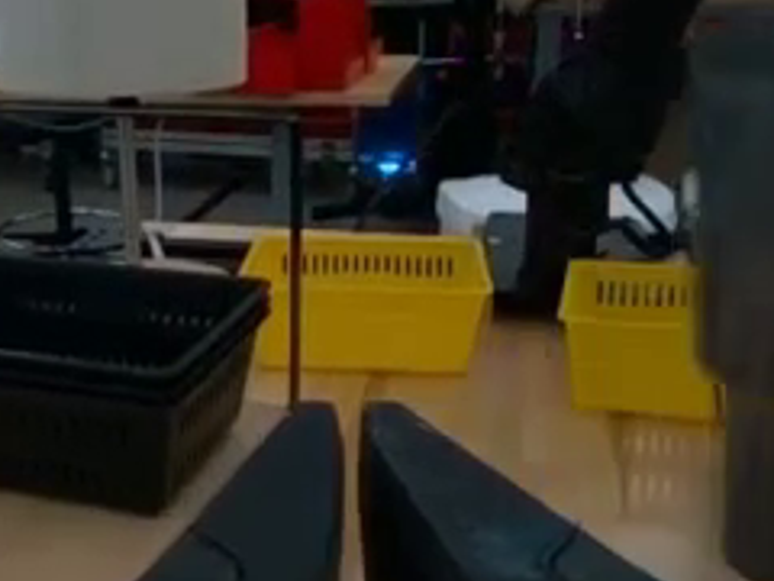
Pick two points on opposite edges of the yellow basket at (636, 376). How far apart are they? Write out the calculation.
Physical span ≈ 9.1 cm
Opposite edges: (640, 263), (640, 411)
Apparent span = 411 − 263 = 148 px
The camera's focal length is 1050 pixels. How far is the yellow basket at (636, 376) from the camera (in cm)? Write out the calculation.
Distance from the camera = focal length × physical span / apparent span = 1050 × 9.1 / 148 = 64.6 cm
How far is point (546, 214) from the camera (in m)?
0.719
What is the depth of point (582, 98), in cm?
65.8
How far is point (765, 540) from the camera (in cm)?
43.3
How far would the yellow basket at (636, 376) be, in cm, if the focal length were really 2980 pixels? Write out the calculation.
Distance from the camera = focal length × physical span / apparent span = 2980 × 9.1 / 148 = 183.2 cm
